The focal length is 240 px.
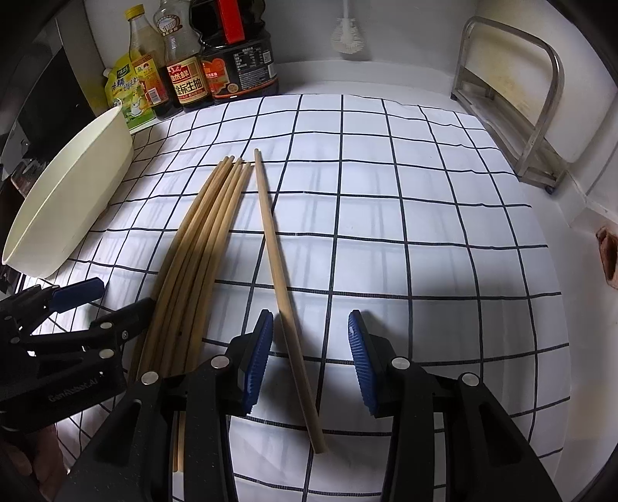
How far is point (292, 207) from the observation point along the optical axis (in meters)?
0.168

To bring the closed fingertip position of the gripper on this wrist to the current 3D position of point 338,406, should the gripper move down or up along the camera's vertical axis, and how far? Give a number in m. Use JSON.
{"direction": "down", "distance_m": 0.036}

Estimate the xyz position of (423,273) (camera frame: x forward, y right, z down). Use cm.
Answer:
(13.4, 6.9, 0.6)

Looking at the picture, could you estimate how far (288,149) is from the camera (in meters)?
0.201

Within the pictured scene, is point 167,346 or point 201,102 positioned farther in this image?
point 201,102

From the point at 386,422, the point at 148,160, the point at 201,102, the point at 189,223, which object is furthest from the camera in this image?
the point at 201,102

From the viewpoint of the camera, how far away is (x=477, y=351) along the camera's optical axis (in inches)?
4.19

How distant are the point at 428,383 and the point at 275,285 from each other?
9.9cm

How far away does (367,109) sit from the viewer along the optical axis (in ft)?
0.690

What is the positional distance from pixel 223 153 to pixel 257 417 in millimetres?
227

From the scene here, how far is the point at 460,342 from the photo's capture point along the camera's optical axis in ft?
0.365

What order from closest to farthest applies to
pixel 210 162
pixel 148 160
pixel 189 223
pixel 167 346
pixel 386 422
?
pixel 386 422 < pixel 167 346 < pixel 189 223 < pixel 210 162 < pixel 148 160

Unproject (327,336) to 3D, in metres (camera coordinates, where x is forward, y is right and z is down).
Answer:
(0.124, 0.009, 0.039)

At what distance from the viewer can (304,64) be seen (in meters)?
0.275

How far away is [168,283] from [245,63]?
0.894 feet

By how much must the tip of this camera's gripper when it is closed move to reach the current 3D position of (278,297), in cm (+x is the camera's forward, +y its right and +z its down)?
(0.6, -1.9, -1.7)

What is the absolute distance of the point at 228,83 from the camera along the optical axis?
23.0 cm

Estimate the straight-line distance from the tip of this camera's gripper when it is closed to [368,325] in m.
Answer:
0.031

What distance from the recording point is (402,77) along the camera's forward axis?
27.1cm

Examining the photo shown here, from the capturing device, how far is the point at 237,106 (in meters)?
0.233

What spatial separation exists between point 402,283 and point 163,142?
0.331 m

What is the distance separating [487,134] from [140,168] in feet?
1.368

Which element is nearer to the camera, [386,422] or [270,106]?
[386,422]

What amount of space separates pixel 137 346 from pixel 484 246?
24.7 centimetres

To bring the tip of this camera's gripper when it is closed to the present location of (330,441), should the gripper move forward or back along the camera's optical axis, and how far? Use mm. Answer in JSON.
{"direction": "back", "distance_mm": 33}

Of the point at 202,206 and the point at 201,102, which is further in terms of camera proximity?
the point at 201,102

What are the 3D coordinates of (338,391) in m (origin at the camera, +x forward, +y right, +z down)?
(0.109, 0.015, 0.066)
